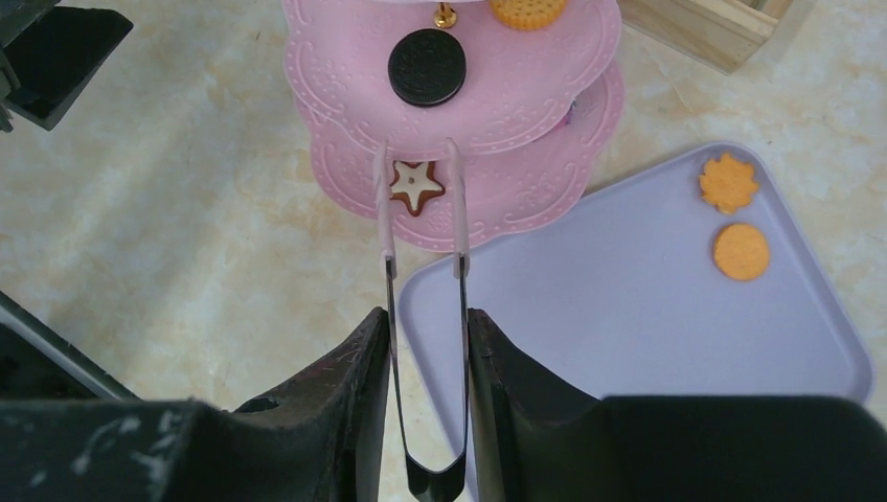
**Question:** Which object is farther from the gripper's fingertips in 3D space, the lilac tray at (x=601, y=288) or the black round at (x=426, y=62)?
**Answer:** The lilac tray.

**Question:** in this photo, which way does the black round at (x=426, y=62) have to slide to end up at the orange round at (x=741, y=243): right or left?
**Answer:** Right.

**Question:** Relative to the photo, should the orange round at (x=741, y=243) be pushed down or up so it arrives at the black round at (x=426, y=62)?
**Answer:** Up.

